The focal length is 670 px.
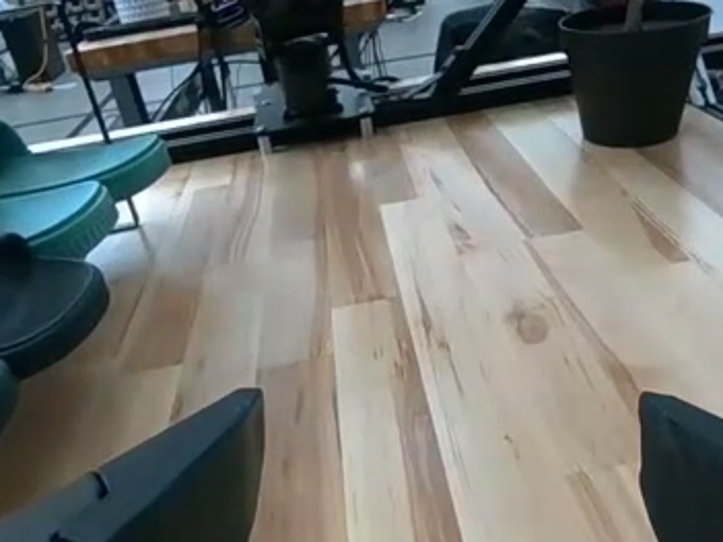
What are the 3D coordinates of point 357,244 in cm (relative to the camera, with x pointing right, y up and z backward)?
(-0.2, 1.9, -49.4)

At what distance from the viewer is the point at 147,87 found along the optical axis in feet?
6.44

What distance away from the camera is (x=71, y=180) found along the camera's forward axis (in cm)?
48.1

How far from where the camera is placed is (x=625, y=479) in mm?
265

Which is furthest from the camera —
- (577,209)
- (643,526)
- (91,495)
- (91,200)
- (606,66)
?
(606,66)

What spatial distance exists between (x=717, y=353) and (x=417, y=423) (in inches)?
6.11

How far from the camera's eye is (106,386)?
39.0cm

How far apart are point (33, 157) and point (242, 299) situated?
0.770 ft

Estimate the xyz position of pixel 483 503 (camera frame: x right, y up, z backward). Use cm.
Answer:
(5.0, -9.6, -26.8)

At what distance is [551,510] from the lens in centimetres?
26.0

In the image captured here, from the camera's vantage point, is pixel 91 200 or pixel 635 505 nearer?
pixel 635 505

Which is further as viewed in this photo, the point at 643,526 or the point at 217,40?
the point at 217,40

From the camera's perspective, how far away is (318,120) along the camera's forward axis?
71.1cm

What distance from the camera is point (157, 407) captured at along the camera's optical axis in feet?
1.20

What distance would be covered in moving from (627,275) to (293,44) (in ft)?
1.44

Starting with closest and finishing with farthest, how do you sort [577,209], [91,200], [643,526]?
[643,526]
[91,200]
[577,209]

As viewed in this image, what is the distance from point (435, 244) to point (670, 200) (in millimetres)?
173

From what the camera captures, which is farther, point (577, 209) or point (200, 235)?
point (200, 235)

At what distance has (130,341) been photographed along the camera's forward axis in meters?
0.43

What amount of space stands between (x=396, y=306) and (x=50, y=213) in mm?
219

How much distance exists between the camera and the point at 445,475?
0.28m

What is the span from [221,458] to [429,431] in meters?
0.24

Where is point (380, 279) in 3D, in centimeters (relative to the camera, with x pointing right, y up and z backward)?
(1.3, -0.6, -44.5)
